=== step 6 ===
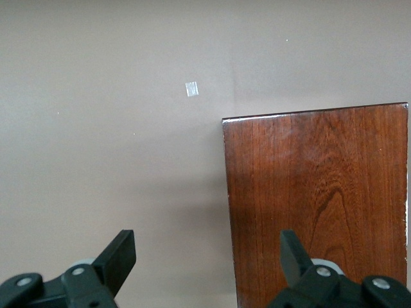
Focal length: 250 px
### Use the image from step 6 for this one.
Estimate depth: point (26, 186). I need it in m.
0.594

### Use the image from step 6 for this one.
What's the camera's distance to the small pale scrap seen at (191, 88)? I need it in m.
0.549

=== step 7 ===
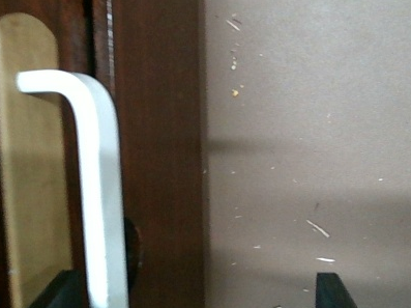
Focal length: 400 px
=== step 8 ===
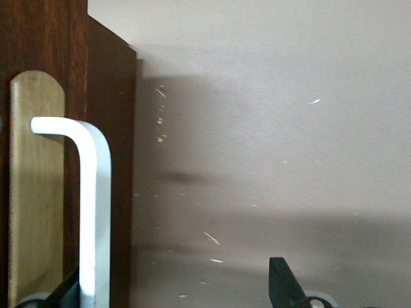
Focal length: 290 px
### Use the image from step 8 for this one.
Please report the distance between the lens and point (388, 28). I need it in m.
0.224

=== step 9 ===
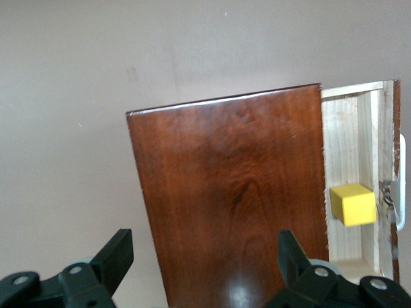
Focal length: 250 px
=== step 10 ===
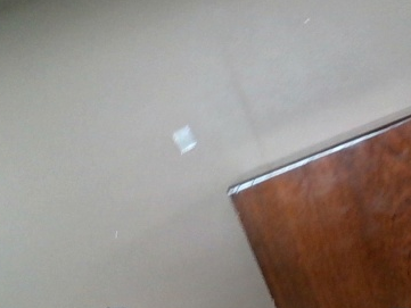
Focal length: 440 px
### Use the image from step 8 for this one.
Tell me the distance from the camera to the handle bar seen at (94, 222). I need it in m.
0.116

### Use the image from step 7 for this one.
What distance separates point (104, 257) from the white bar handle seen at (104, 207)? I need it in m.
0.017

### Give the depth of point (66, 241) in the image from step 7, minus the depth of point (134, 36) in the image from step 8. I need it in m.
-0.124

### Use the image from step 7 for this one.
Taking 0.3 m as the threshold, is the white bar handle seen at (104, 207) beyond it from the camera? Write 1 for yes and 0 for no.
0

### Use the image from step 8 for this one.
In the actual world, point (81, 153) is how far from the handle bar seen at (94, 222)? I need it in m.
0.029

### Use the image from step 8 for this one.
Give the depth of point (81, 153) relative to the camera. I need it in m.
0.119

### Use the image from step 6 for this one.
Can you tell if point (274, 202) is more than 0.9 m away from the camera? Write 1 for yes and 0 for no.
0

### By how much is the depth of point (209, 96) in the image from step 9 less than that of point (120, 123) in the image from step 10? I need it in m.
0.106

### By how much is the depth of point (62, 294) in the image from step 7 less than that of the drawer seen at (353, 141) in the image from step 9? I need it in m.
0.270

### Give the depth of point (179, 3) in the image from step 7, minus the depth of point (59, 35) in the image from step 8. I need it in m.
0.092

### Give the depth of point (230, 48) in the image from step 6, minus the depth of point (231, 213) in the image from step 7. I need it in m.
0.252

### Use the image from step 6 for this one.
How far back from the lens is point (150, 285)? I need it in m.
0.612

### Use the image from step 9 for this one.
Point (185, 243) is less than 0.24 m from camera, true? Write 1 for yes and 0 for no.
0

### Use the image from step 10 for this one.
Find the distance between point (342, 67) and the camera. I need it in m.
0.582

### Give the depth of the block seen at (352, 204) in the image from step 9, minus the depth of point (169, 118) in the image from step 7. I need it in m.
0.155

